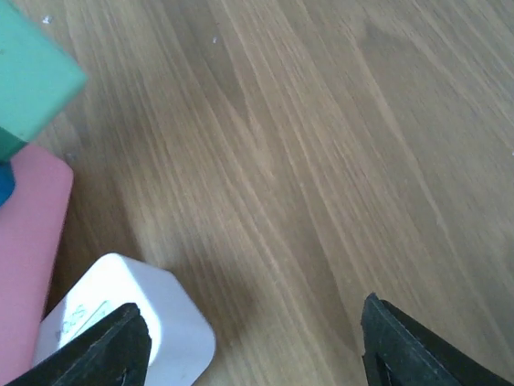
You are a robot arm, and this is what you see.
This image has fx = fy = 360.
If you stood opposite the camera facing the lens, which side is the pink triangular socket strip at (8, 259) on, left or right?
A. left
B. right
Answer:
B
To place a caption next to the pink triangular socket strip at (8, 259) inside the gap between the pink triangular socket strip at (8, 259) and the gripper, should it sit to the left or right of the pink triangular socket strip at (8, 259)?
A. right
B. left
Answer:
A
Swinging the camera to the right, is the mint-green block at (18, 78) lost from view later or earlier than the middle of the current shot?
A. earlier
B. later
Answer:
A
